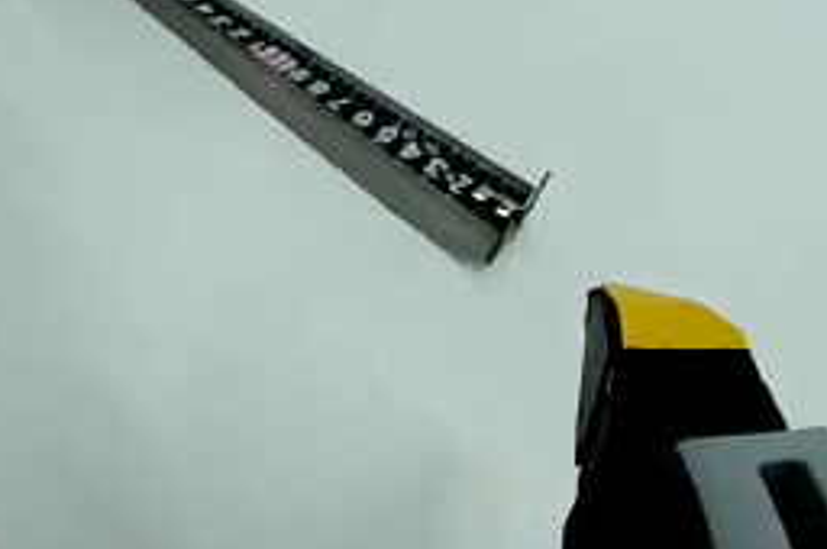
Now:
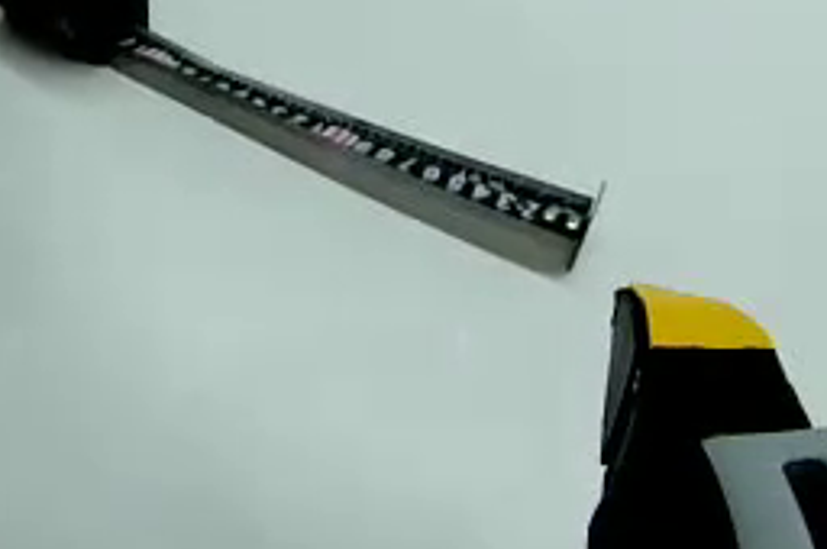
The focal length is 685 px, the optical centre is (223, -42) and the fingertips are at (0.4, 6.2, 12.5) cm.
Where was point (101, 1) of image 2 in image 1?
out of view
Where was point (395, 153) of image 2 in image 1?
[330, 88]
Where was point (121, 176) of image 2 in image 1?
[60, 64]
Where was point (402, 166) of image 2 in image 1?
[333, 104]
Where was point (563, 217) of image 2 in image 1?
[494, 201]
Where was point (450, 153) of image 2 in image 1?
[390, 101]
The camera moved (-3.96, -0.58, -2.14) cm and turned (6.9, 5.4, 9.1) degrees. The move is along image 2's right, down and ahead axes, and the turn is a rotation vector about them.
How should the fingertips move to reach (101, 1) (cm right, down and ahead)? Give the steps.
Match in image 1: out of view, so can't triangulate
Depth: about 31.5 cm
Right of the camera = (x - centre x) * depth / focal length = (101 - 223) * 31.5 / 685 = -5.6 cm
Down from the camera = (y - centre y) * depth / focal length = (1 - (-42)) * 31.5 / 685 = 2.0 cm
Offset = (right, down, depth) - fingertips = (-5.6, 2.0, 31.5) - (0.4, 6.2, 12.5) = (-6.0, -4.2, 19.0) cm
Would closing now pinch that exact spot? no
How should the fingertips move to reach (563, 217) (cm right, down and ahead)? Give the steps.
Match in image 1: (494, 201)
Lens distortion: too large to triangulate
Depth: about 19.7 cm
Right of the camera: about 11.3 cm
Down from the camera: about 8.6 cm
Offset = (right, down, depth) - fingertips = (11.3, 8.6, 19.7) - (0.4, 6.2, 12.5) = (10.9, 2.4, 7.2) cm
Would closing now pinch that exact spot? no
